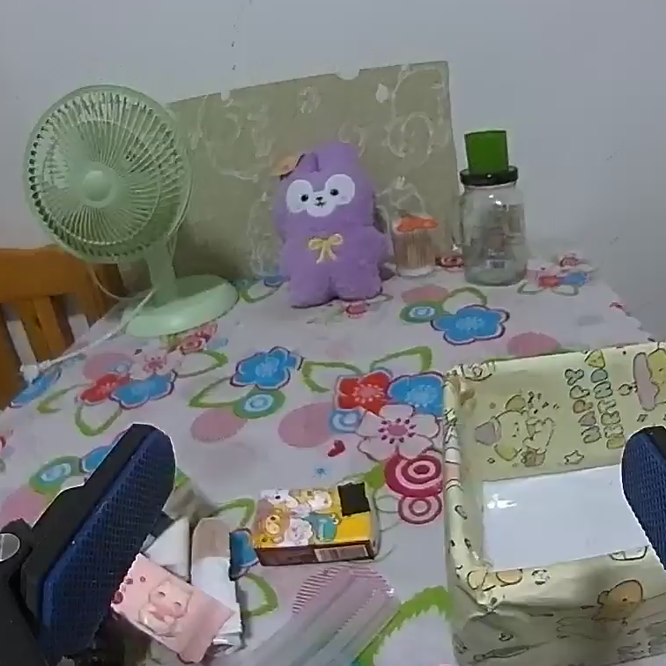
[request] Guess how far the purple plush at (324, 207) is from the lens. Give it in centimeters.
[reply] Roughly 68.4 cm.
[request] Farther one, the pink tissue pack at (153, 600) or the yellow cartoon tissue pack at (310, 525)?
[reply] It would be the yellow cartoon tissue pack.
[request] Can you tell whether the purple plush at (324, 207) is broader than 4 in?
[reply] yes
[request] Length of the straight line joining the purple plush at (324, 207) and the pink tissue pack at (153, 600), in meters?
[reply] Roughly 0.520 m.
